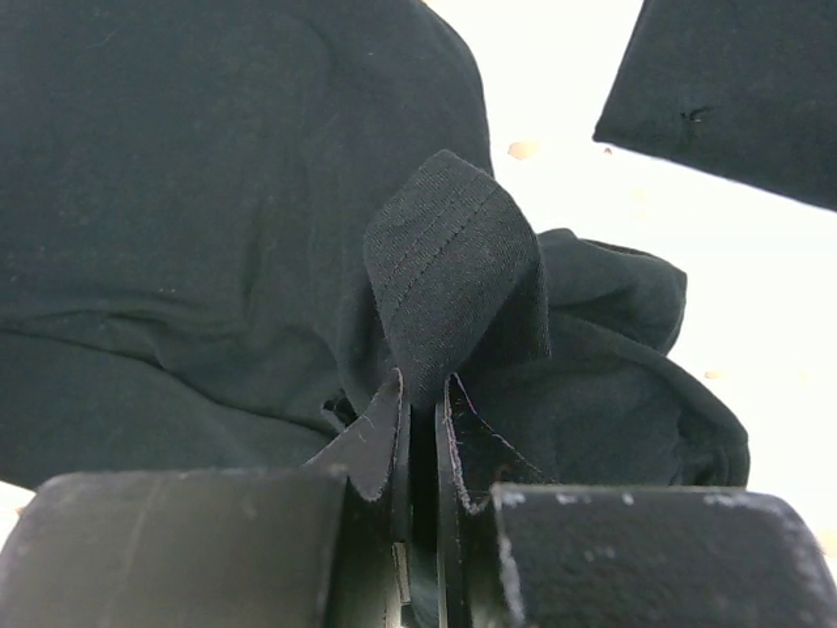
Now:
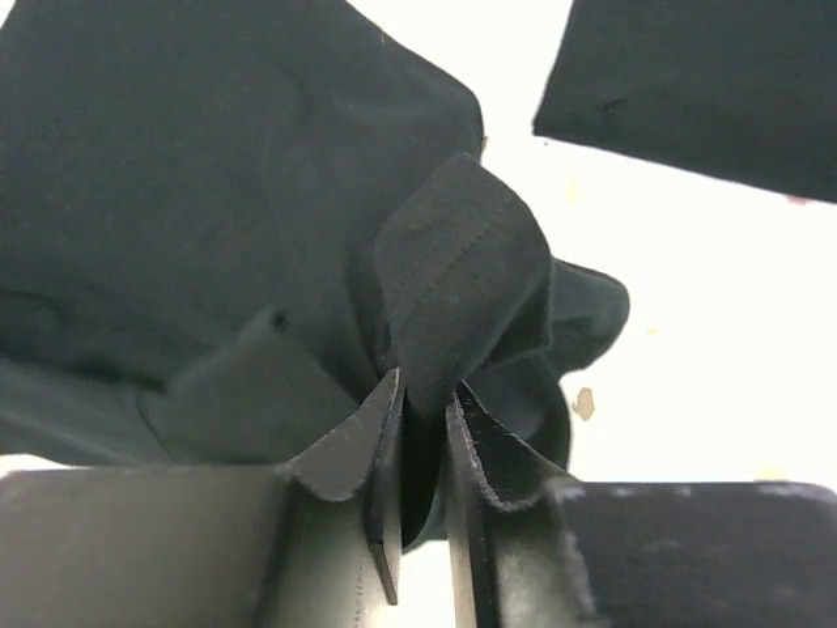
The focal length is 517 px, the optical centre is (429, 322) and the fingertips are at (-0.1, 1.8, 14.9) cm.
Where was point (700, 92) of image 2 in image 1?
[809, 102]
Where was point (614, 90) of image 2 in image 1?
[701, 96]
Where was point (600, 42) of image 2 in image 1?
[688, 36]
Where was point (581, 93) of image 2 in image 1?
[659, 97]
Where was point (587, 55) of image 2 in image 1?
[669, 51]
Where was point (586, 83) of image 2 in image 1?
[666, 85]
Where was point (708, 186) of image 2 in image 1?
[801, 211]
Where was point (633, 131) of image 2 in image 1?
[719, 146]
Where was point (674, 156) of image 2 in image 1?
[764, 177]
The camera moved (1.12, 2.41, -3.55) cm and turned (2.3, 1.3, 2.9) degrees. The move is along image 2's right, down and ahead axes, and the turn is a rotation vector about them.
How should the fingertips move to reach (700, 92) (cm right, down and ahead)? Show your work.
Same point in image 1: (809, 102)
Lens distortion: small
Corrected for the turn = (809, 102) rotated by (-2.3, -1.3, -2.9) degrees = (775, 111)
Shift in x = 775 − 700 = 75 px
Pixels from centre = 775 − 429 = 346 px
Depth = (focal length × move right − pixels from centre × move ahead) ÷ shift = (517 × 1.12 − 346 × (-3.55)) ÷ 75 = (579.04 − (-1228.3)) ÷ 75 = 1807.34 ÷ 75 = 24.1 cm
Right of the camera ≈ 12.9 cm
Down from the camera ≈ -10.9 cm
From the fingertips = (right, down, depth) − fingertips = (12.9, -10.9, 24.1) − (-0.1, 1.8, 14.9) = (13.0, -12.7, 9.2) cm
Would the fingertips close on that exact spot? no
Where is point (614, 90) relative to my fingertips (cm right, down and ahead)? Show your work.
Same point in image 1: (701, 96)
Lens distortion: small
Corrected for the turn = (701, 96) rotated by (-2.3, -1.3, -2.9) degrees = (671, 110)
Shift in x = 671 − 614 = 57 px
Pixels from centre = 671 − 429 = 242 px
Depth = (focal length × move right − pixels from centre × move ahead) ÷ shift = (517 × 1.12 − 242 × (-3.55)) ÷ 57 = (579.04 − (-859.1)) ÷ 57 = 1438.14 ÷ 57 = 25.2 cm
Right of the camera ≈ 9.2 cm
Down from the camera ≈ -11.5 cm
From the fingertips = (right, down, depth) − fingertips = (9.2, -11.5, 25.2) − (-0.1, 1.8, 14.9) = (9.3, -13.3, 10.3) cm
Would the fingertips close on that exact spot? no
